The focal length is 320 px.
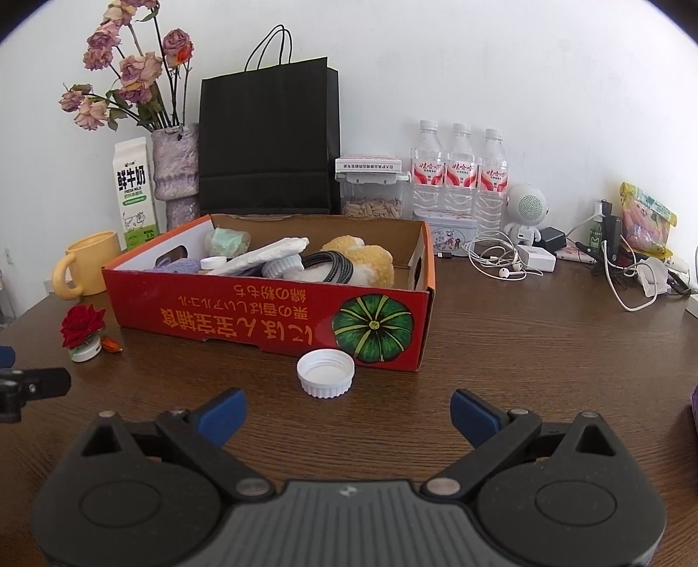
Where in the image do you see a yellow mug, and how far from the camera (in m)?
(87, 262), 0.356 m

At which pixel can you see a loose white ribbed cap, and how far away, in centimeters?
[325, 373], 22.8 centimeters

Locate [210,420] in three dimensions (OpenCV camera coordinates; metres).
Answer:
(-0.045, 0.034, 0.094)

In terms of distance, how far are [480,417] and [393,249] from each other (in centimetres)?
35.7

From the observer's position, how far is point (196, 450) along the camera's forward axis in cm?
6.6

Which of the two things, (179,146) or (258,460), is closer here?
(258,460)

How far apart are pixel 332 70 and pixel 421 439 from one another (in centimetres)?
56.9

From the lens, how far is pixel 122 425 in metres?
0.069

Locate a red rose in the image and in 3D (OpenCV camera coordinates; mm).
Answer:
(82, 325), at (-261, 11, 238)

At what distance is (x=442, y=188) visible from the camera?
54.1 centimetres

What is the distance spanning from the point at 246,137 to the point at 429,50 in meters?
0.386

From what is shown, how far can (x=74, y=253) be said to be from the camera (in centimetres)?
33.9

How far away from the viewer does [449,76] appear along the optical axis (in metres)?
0.472

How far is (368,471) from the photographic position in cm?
17.2

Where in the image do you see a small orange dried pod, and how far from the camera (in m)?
(111,345), 0.257 m

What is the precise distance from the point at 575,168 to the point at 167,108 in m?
0.896

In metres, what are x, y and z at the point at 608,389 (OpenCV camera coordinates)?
(0.232, 0.068, 0.217)

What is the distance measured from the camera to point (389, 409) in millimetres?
217

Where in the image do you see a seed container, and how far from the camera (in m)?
[371,192], 0.494 m

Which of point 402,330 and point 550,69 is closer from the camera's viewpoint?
point 402,330

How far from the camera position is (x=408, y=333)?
0.761 feet

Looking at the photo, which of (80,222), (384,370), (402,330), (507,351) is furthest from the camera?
(80,222)

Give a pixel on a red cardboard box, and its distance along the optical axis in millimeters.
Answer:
(244, 319), 255 millimeters
